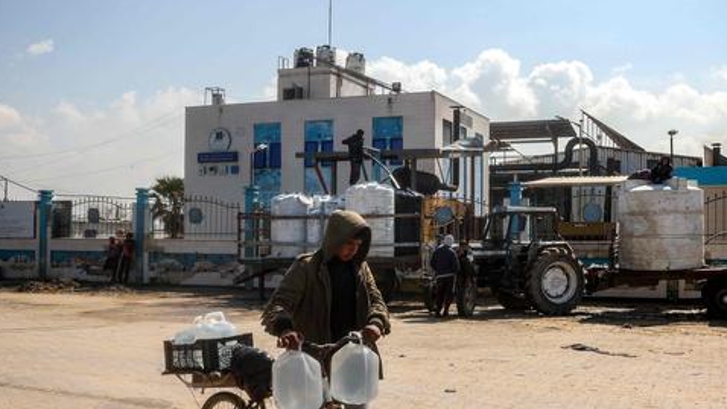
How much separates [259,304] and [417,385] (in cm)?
1173

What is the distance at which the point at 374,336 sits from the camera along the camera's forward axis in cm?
492

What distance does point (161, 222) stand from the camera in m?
29.8

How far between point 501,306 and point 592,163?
2101 centimetres

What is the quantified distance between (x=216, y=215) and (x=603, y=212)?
12.6m

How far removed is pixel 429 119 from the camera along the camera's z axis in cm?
3592

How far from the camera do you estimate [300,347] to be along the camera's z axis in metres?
4.81

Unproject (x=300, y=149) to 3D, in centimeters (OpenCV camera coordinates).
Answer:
(-279, -242, 3843)

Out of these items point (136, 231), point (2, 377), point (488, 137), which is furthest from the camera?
point (488, 137)

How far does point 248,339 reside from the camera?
17.8 feet

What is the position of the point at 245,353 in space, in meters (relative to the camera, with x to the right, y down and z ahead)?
(-0.71, 0.89, 5.18)

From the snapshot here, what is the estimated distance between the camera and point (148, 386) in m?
9.50

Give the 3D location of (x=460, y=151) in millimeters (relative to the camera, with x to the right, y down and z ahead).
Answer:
(2350, -1294, 21248)

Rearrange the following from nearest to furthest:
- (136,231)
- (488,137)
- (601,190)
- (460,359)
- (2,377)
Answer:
(2,377) < (460,359) < (601,190) < (136,231) < (488,137)

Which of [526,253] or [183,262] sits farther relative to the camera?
[183,262]

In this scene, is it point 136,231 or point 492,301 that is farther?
point 136,231

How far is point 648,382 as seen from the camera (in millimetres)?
9906

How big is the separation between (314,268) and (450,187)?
1670 cm

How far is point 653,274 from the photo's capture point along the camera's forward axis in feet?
58.3

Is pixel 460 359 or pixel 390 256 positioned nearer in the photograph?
pixel 460 359

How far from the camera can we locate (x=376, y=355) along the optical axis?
4909 millimetres

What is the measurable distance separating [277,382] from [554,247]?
47.1 feet

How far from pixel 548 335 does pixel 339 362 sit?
1062 cm
